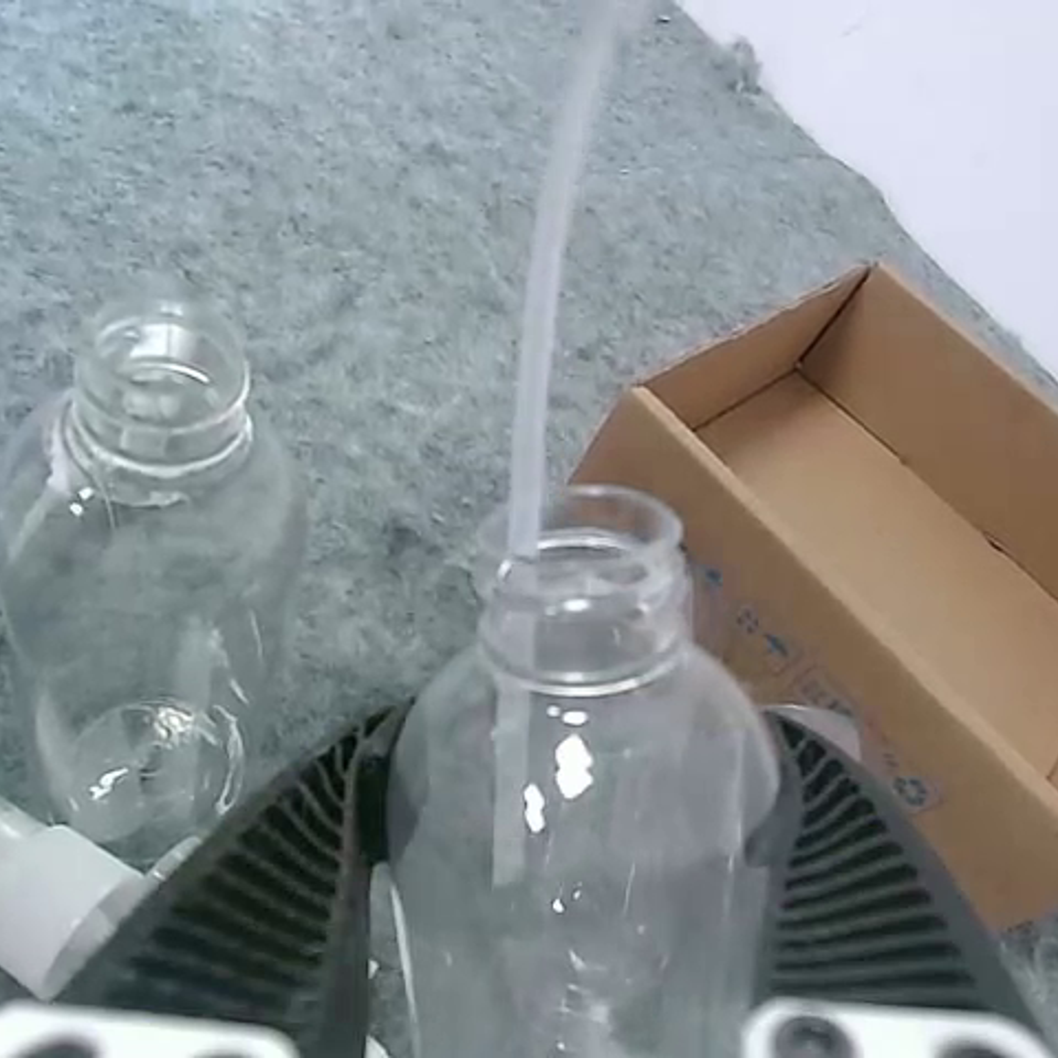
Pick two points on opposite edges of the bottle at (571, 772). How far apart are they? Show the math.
Physical span ≈ 4.3 cm
Edges: (393, 772), (776, 772)
Span in pixels = 776 − 393 = 383 px
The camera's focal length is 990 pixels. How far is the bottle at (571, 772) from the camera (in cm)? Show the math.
Depth = focal length × physical span / span in pixels = 990 × 4.3 / 383 = 11.1 cm
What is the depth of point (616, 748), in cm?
10.2
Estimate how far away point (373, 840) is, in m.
0.111
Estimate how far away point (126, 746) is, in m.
0.179
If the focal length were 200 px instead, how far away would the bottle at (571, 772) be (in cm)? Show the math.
Depth = focal length × physical span / span in pixels = 200 × 4.3 / 383 = 2.2 cm
